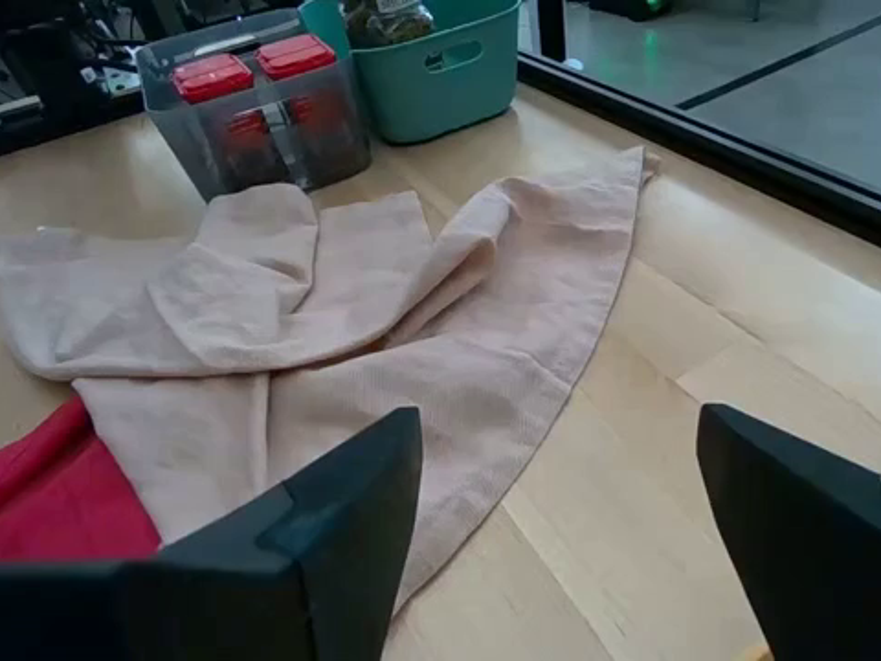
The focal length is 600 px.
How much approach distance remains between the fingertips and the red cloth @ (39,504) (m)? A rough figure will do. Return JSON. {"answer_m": 0.11}
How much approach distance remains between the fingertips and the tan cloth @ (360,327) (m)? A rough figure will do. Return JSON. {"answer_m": 0.19}
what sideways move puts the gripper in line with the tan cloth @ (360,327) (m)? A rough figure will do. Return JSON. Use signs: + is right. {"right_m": -0.08}
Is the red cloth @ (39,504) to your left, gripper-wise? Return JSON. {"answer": true}
